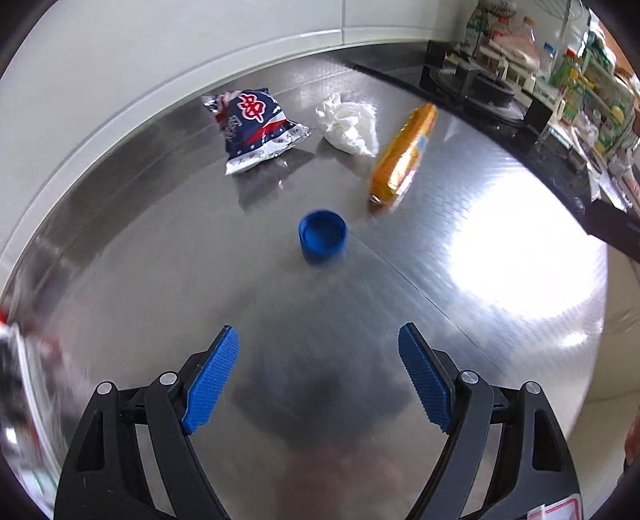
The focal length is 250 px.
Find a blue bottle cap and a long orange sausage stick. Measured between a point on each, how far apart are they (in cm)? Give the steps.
Blue bottle cap: pixel (322, 236), depth: about 17.1 cm
Long orange sausage stick: pixel (404, 156), depth: about 18.8 cm
Offset in the image plane: about 10.2 cm
Depth offset = 18.8 - 17.1 = 1.7 cm
Straight-line distance = sqrt(offset in the image plane^2 + depth offset^2) = sqrt(10.2^2 + 1.7^2) = 10.3 cm
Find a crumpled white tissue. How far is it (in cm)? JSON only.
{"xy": [348, 124], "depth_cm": 20.1}
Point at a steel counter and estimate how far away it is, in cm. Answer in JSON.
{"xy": [460, 280], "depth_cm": 15.9}
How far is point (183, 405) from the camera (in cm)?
6.1
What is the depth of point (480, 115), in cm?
26.3
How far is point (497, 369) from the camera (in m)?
0.129
